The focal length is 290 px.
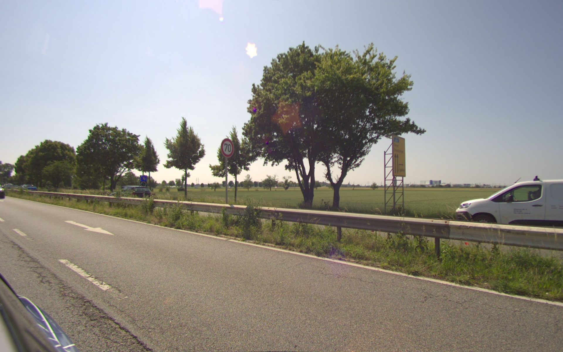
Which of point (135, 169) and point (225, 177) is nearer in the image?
point (225, 177)

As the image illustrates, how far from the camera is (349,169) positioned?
21493 millimetres

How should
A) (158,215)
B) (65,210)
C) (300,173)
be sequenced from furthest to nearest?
(300,173)
(65,210)
(158,215)

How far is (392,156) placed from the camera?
16017mm

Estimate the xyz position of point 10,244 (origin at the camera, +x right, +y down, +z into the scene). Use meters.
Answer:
(-6.73, 1.70, 7.38)

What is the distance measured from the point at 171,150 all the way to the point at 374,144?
86.8ft

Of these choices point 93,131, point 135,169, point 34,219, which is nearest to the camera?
point 34,219

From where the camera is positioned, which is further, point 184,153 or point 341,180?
point 184,153

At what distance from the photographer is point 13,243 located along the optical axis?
739cm

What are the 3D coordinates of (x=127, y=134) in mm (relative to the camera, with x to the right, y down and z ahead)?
(-26408, -6900, 51675)

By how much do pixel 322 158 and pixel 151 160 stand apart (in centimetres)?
3316

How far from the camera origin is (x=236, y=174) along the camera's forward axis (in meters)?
32.1

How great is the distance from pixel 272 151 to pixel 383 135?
9255 millimetres

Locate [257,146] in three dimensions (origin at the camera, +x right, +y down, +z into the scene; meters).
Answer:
(-1.79, -2.47, 26.46)

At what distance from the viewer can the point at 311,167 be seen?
2498cm

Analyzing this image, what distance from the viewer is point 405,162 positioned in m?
17.4

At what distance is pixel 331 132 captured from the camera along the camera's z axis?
67.6ft

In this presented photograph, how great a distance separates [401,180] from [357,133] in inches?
186

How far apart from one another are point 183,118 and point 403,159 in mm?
30507

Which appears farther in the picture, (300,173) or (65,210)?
(300,173)

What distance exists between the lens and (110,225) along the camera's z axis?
10.6 metres

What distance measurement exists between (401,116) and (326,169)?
621cm

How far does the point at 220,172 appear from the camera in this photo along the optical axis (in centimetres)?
3218
